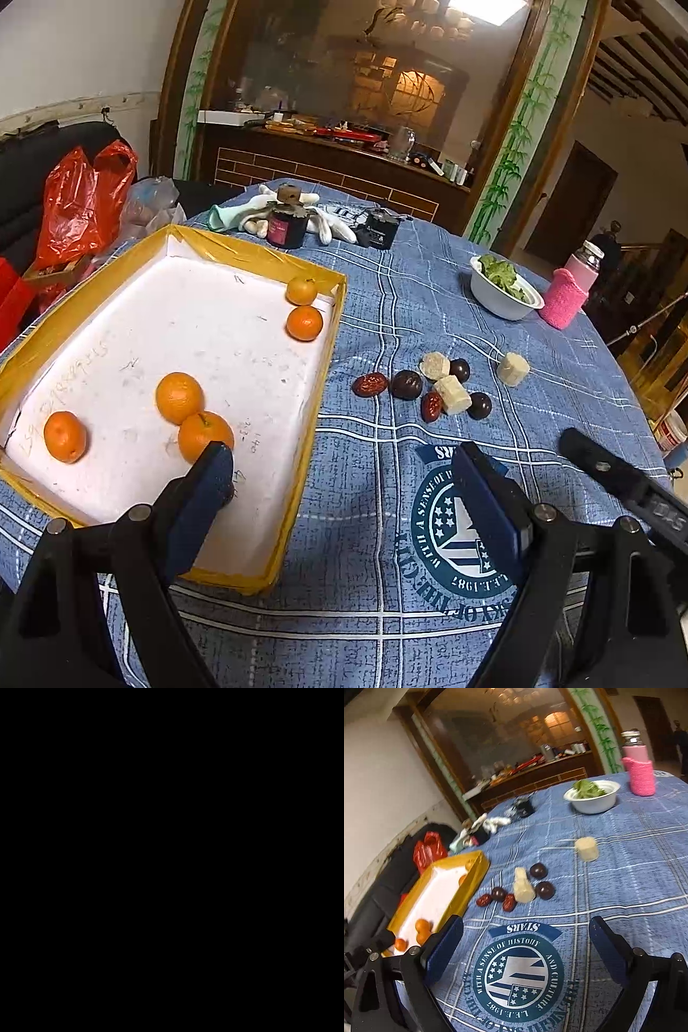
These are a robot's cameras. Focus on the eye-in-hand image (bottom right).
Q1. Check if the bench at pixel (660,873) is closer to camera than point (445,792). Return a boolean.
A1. true

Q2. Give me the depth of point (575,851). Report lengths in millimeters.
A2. 284 mm

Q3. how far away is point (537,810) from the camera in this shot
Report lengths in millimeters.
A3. 528 mm

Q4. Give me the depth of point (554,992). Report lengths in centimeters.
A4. 12.3 cm

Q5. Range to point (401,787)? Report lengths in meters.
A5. 1.279 m

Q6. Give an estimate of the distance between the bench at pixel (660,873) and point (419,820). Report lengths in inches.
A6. 73.6 in

